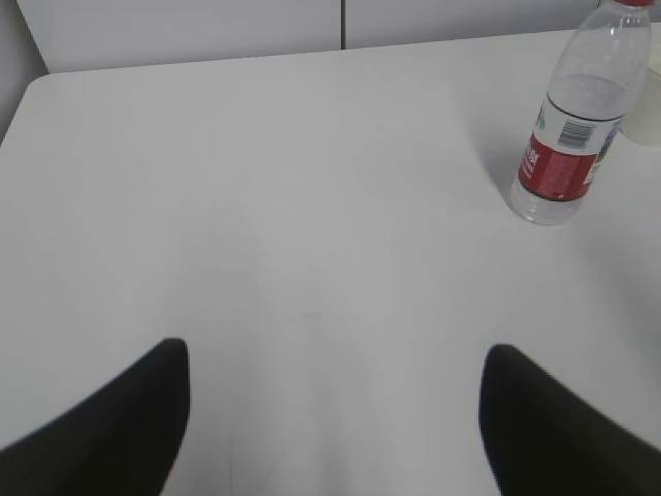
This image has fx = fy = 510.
Looking through the camera, point (327, 359) is about 38.0 cm away.
Looking at point (41, 317) and point (454, 432), the camera sits closer to point (454, 432).
Point (327, 359) lies at a distance from point (514, 392) of about 29.0 cm.
From where the picture was taken, point (194, 112) is about 60.0 cm away.
